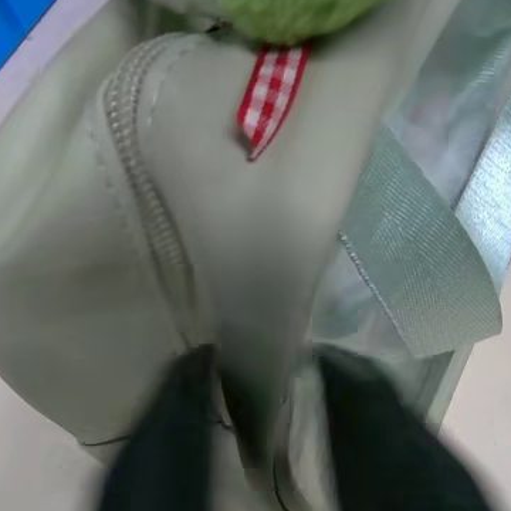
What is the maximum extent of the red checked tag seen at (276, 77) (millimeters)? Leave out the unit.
16
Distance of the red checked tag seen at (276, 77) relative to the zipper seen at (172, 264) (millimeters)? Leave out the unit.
35
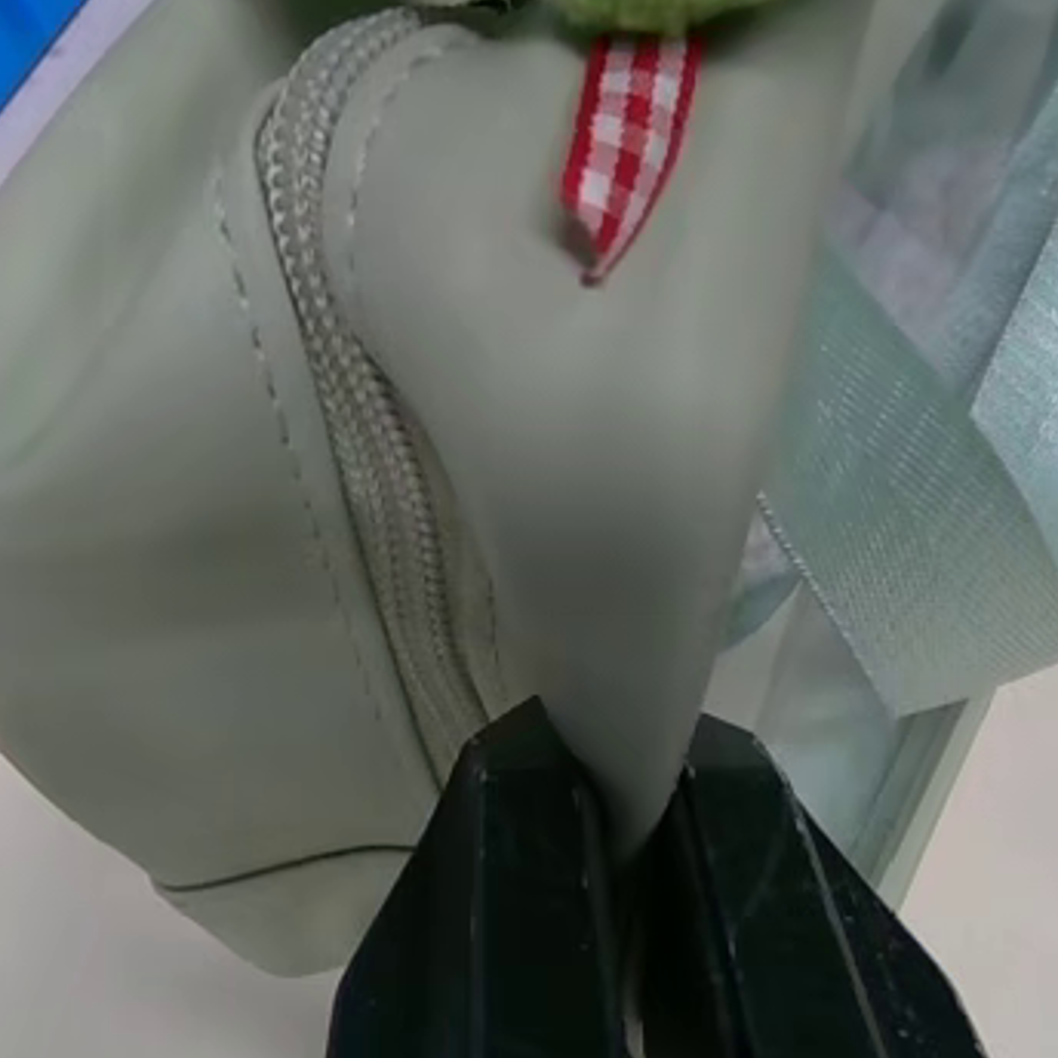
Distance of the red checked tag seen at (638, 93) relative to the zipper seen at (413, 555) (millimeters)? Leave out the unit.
36
